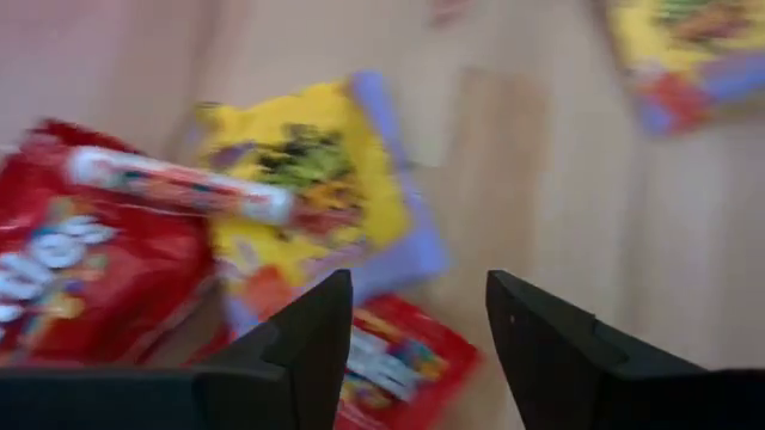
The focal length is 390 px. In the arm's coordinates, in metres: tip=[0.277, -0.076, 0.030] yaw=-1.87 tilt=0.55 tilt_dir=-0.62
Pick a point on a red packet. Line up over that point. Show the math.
Red packet: at (83, 277)
Where the gripper would land: (397, 286)
Offset right in the picture: about -0.093 m
Offset up in the picture: about 0.003 m
Picture right, in the arm's axes = (cos(yaw), sin(yaw)) = (cos(-1.87), sin(-1.87)) = (-0.295, -0.956)
Picture up, in the arm's axes = (-sin(yaw), cos(yaw)) = (0.956, -0.295)
Move = offset right * picture right + offset up * picture up = -0.093 * (-0.295, -0.956) + 0.003 * (0.956, -0.295) = (0.030, 0.088) m
Goal = tip + move = (0.277, -0.076) + (0.030, 0.088) = (0.307, 0.012) m
Length of the move = sqrt(0.030^2 + 0.088^2) = 0.093 m
Lined up before moving (within 0.02 m)? 0.093 >= 0.02, so no
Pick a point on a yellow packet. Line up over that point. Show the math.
Yellow packet: at (313, 189)
Where the gripper would land: (397, 286)
Offset right in the picture: about -0.030 m
Offset up in the picture: about 0.033 m
Picture right, in the arm's axes = (cos(yaw), sin(yaw)) = (cos(-1.87), sin(-1.87)) = (-0.295, -0.956)
Picture up, in the arm's axes = (-sin(yaw), cos(yaw)) = (0.956, -0.295)
Move = offset right * picture right + offset up * picture up = -0.030 * (-0.295, -0.956) + 0.033 * (0.956, -0.295) = (0.040, 0.019) m
Goal = tip + move = (0.277, -0.076) + (0.040, 0.019) = (0.317, -0.057) m
Length of the move = sqrt(0.040^2 + 0.019^2) = 0.044 m
Lined up before moving (within 0.02 m)? 0.044 >= 0.02, so no
